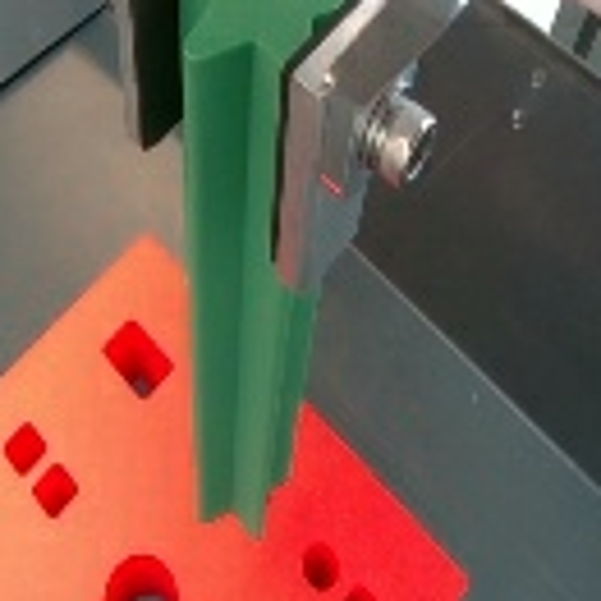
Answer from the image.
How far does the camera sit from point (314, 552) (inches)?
14.2 inches
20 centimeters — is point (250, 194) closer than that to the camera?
yes
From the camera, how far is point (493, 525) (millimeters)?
427 millimeters
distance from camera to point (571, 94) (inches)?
15.0 inches
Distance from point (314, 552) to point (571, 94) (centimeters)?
21.5 centimeters
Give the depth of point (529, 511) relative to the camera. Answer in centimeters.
43.4 centimeters
